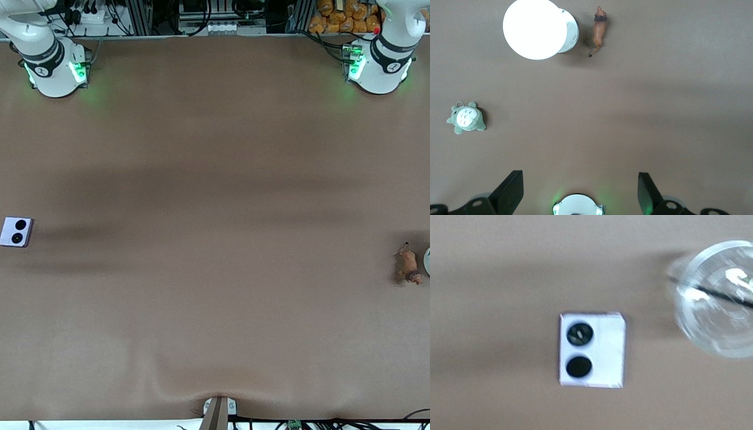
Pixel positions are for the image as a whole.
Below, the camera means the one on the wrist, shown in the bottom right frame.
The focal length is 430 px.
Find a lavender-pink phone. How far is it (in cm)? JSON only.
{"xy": [591, 348], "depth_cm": 50.1}
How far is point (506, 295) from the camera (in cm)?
50.4
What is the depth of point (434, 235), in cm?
49.4
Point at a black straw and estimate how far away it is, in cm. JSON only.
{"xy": [736, 298], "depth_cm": 34.9}
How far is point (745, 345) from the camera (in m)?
0.360
